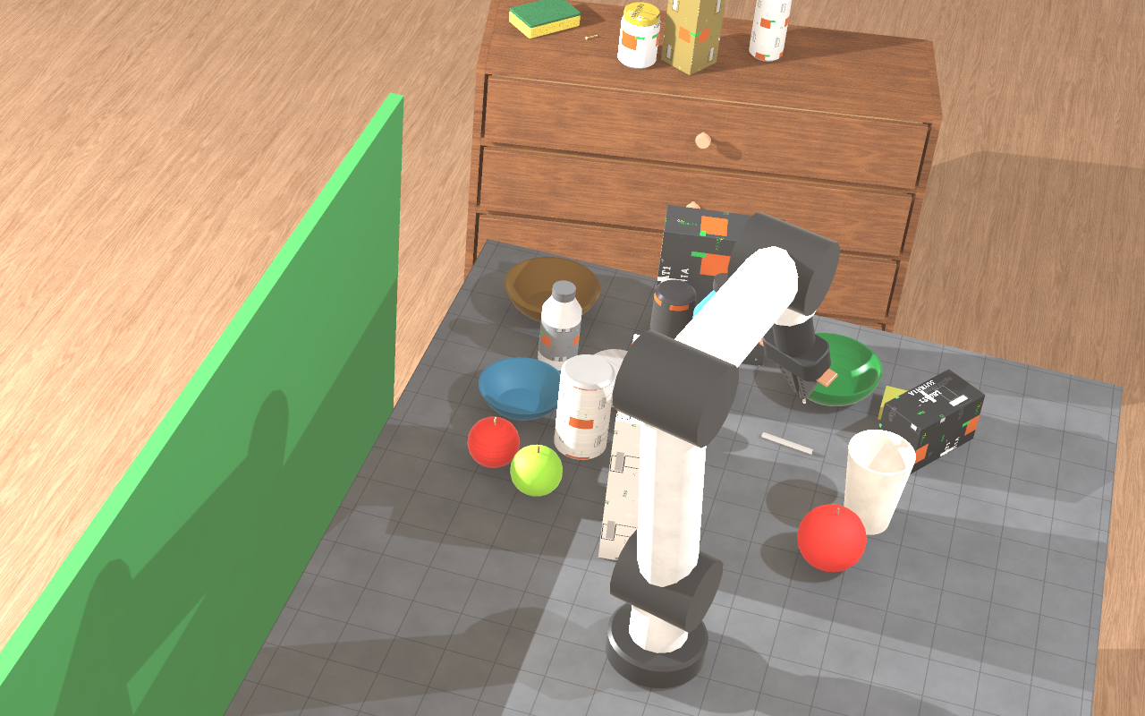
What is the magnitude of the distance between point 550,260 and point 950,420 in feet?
1.95

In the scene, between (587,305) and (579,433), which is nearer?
(579,433)

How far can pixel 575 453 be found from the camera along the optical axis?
2.45m

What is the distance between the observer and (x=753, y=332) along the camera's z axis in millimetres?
2003

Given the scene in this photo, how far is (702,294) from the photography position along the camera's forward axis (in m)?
2.57

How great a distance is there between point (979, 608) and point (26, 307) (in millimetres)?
2410

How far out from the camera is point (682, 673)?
2.17m

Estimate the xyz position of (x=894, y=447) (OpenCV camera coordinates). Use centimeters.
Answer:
(38.8, 10.7, 238.6)

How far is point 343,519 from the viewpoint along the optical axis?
2.35 metres

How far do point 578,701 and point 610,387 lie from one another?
0.42 m

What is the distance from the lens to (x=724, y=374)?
1.88 m

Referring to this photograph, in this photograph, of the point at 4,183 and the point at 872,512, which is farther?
the point at 4,183

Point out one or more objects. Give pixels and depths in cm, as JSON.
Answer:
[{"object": "box", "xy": [935, 416], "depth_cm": 246.7}]

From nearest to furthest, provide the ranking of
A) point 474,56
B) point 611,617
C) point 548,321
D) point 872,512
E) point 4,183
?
1. point 611,617
2. point 872,512
3. point 548,321
4. point 4,183
5. point 474,56

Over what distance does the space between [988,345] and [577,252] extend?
1044 mm

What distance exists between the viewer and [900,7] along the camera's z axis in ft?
17.69

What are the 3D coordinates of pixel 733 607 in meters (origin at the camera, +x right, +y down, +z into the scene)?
(0.185, 0.287, 2.287)

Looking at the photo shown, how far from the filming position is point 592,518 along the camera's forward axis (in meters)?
2.38
